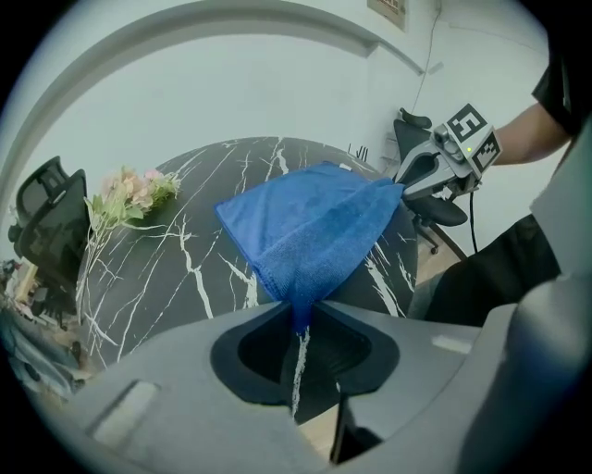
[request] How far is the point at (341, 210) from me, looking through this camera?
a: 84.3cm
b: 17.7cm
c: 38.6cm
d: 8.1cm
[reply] b: 17.7cm
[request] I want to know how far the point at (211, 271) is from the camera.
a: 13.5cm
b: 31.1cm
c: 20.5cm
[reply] a: 13.5cm
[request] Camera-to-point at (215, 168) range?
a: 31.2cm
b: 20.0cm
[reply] a: 31.2cm
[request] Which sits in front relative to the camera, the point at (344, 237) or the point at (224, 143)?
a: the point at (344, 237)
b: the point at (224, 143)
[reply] a: the point at (344, 237)
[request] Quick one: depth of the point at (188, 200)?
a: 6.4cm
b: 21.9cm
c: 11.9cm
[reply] b: 21.9cm
